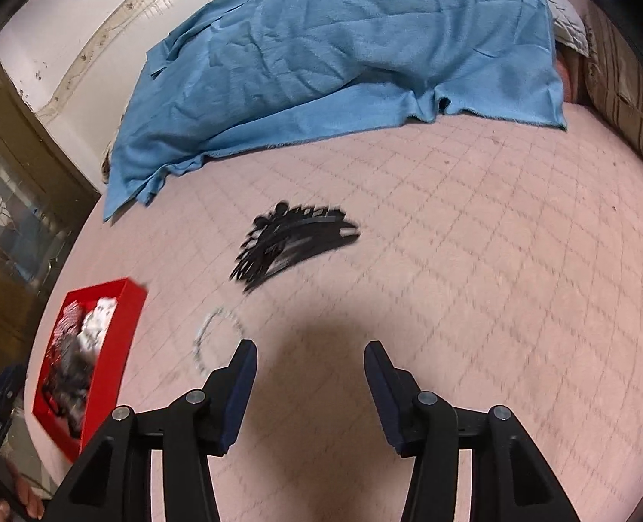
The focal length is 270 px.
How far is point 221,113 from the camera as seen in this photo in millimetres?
384

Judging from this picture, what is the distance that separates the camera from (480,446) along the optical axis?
0.056 meters

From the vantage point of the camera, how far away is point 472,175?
0.740 ft

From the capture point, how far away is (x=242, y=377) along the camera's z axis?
0.088 m

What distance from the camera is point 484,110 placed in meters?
0.282

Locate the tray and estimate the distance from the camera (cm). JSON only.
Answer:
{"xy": [111, 359], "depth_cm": 20.1}

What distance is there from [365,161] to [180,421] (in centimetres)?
29.2

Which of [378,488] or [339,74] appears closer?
[378,488]

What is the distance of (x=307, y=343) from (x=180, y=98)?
486 mm

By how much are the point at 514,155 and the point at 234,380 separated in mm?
333

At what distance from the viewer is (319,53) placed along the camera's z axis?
0.301 metres

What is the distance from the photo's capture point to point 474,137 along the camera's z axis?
0.261 metres

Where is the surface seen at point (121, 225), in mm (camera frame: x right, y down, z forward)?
(-417, -82, 435)

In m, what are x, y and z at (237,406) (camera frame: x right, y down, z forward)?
(-0.028, 0.049, 0.076)

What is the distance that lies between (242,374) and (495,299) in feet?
0.550

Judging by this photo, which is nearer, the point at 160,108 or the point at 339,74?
the point at 339,74

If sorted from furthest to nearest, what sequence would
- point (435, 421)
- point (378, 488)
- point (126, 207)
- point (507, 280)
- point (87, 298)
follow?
1. point (126, 207)
2. point (87, 298)
3. point (507, 280)
4. point (378, 488)
5. point (435, 421)

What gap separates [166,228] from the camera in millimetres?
349
